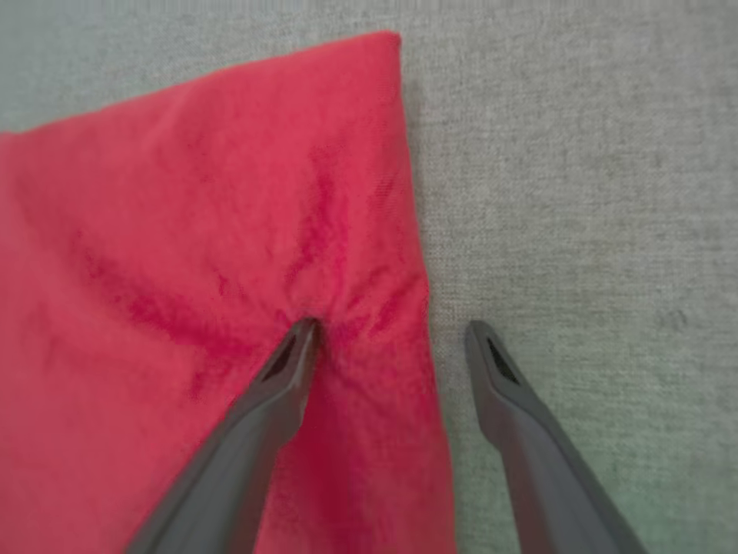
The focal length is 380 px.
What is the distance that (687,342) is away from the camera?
80mm

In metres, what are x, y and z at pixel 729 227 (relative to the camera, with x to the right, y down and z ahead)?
(0.083, -0.012, 0.080)

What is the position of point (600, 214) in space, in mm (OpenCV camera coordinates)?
(57, -15, 89)

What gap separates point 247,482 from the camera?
0.066 meters

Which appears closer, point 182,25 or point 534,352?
point 534,352

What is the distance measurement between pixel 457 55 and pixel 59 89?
0.173 metres

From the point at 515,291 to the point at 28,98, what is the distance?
0.749ft

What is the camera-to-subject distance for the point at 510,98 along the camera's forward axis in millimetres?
100

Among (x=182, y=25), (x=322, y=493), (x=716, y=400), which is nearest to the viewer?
(x=716, y=400)

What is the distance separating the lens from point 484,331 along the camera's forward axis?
92 mm

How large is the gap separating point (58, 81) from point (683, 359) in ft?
0.821

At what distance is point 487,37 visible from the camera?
0.105 meters

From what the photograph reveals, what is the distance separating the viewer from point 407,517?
94 mm

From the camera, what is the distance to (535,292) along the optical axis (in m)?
0.092

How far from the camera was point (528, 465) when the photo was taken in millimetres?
63

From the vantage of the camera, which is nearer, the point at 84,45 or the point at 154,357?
the point at 154,357

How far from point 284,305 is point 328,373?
0.023 metres
